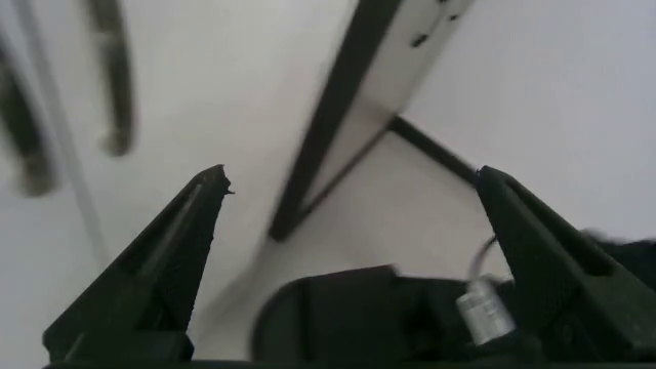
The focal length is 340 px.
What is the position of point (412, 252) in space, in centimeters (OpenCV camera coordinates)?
(26.9, 19.3, 101.8)

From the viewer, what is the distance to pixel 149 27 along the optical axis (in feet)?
0.670

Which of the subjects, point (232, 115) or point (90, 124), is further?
point (232, 115)

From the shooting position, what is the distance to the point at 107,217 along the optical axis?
23.8 cm

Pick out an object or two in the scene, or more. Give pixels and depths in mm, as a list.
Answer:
- handles (113, 83): 198 mm

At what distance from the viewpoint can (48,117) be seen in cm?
17.4

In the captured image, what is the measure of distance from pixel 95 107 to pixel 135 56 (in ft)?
0.128

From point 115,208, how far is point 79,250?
3.6cm

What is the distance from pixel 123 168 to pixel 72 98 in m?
0.061

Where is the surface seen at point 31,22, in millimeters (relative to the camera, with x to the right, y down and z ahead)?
(-134, -77, 152)

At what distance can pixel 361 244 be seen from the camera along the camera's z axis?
3.349 ft

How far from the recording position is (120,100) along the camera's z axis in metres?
0.207

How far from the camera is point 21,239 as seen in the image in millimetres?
191

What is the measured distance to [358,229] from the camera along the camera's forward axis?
1003 mm

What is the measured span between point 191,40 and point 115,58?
0.060m

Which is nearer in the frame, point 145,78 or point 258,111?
point 145,78

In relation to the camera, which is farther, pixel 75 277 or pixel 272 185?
pixel 272 185

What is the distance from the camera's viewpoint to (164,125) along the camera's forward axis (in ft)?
0.811
